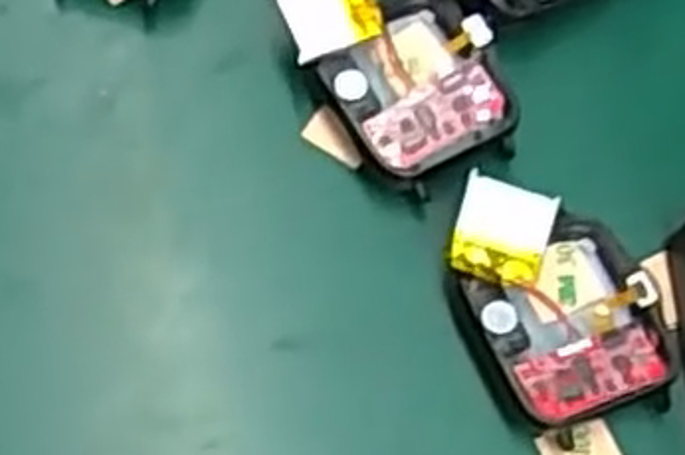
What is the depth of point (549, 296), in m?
0.269
